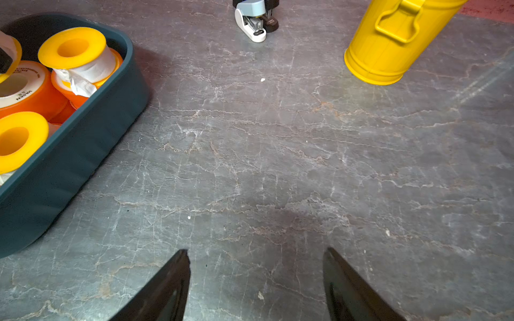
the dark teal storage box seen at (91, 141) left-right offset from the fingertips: left 16.3cm
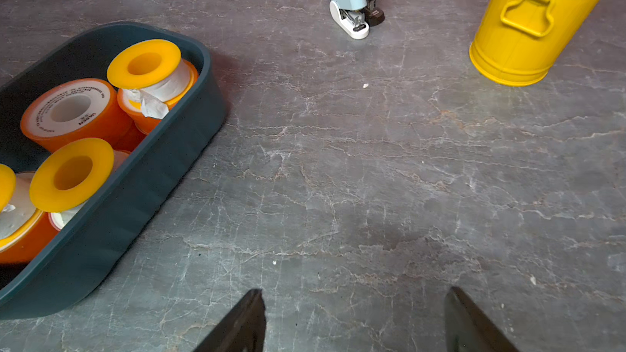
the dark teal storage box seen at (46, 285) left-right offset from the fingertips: left 19.5cm
